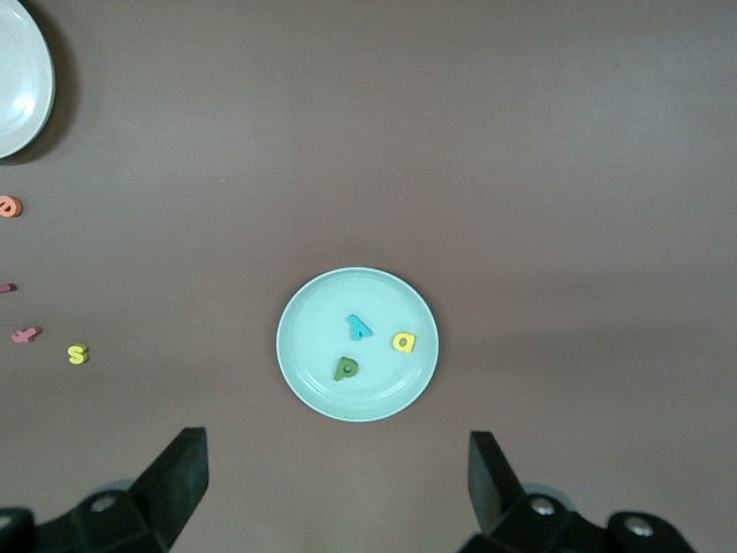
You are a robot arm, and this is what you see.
**If you stretched a string from pixel column 582, row 437 straight to pixel column 32, row 328, how long would it be, in m? Roughly is fine. Number only.**
0.73

**Please tell me the depth of pixel column 582, row 437 as seen from the camera. (in m) Roughly is fine. Number only.**
0.59

**Compute the depth of pixel column 32, row 328 in camera coordinates. (in m) Roughly is fine. Number only.**
0.57

**From this vantage point, how far off is pixel column 500, row 427, in m? Roughly is fine. Number only.**
0.59

**How far does the camera sit from pixel column 610, row 61, in m? Roughly is fine. Number only.**
0.50

